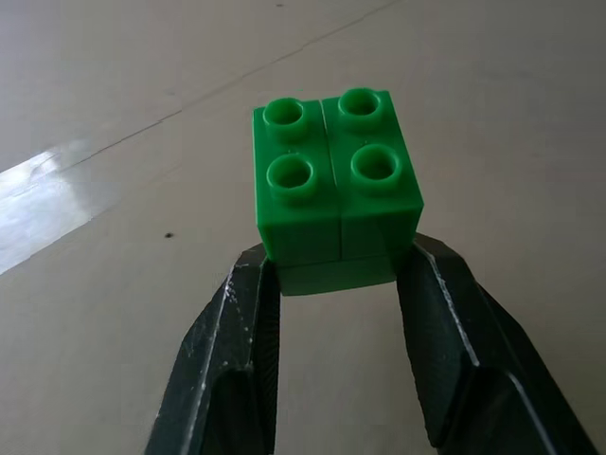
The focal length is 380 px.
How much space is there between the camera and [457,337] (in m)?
0.061

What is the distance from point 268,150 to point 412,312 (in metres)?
0.049

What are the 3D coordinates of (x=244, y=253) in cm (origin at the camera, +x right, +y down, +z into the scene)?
(-1.3, 0.6, 8.6)

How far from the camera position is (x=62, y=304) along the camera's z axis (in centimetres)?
14.4

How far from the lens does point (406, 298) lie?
89mm

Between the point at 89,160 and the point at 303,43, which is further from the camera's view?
the point at 303,43

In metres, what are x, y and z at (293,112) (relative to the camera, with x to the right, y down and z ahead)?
(-0.002, -0.027, 0.086)

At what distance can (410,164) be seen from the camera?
3.05 inches

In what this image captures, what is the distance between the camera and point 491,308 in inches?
2.52

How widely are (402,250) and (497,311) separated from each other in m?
0.023

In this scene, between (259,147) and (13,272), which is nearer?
(259,147)

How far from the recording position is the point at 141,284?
14.9 centimetres

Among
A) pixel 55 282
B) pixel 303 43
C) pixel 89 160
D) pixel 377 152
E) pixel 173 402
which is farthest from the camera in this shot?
pixel 303 43

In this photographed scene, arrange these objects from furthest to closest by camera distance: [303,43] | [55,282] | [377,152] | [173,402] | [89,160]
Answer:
[303,43] > [89,160] > [55,282] > [377,152] > [173,402]

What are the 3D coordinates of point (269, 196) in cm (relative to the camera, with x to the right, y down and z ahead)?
(-0.7, -0.7, 7.7)

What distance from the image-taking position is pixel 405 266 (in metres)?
0.088

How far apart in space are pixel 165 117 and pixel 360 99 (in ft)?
0.513

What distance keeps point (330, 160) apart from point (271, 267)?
0.089 ft

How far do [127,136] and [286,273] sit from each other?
0.159 meters

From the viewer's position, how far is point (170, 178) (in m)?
0.182

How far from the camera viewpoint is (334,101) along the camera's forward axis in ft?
0.285

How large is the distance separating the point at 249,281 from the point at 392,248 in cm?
3.1

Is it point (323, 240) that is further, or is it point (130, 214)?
point (130, 214)
